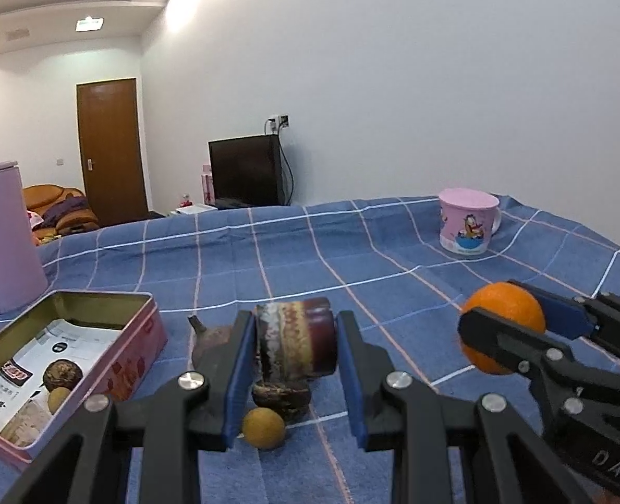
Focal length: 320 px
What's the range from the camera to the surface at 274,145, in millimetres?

Maybe 1670 millimetres.

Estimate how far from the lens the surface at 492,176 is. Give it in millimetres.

The camera is 991 millimetres from the surface at 492,176.

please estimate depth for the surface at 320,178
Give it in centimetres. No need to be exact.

Roughly 167 centimetres.

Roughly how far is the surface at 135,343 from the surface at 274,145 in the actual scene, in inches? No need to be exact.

Just about 63 inches.

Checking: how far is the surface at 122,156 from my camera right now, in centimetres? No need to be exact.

Its depth is about 371 centimetres.

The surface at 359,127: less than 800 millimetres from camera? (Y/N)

N

